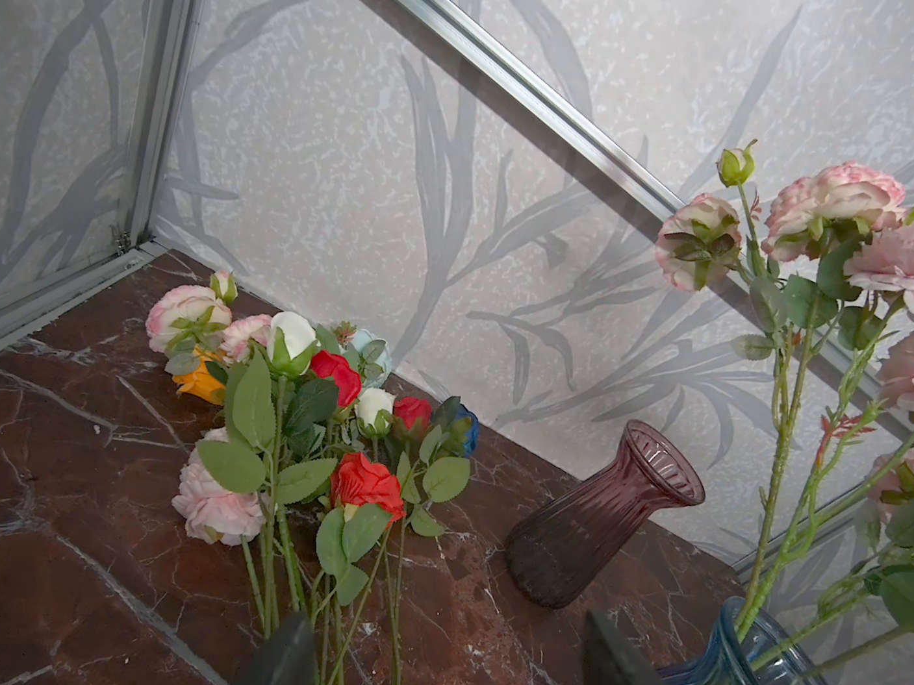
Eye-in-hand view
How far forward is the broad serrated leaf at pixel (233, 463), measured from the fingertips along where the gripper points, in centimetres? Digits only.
20.2
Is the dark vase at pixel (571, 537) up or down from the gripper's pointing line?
down
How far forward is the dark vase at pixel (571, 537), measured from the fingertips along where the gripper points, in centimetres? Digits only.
29.1
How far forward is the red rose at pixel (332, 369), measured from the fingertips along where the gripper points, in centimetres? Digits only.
33.4
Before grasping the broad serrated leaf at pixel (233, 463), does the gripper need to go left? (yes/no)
Yes.
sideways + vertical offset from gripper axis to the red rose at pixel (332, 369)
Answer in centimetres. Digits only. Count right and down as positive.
-10.6, 9.0
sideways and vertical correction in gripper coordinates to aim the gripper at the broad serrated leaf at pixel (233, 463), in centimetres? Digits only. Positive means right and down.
-15.1, 10.1
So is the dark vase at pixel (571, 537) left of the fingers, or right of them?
right
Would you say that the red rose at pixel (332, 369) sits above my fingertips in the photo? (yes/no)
Yes.
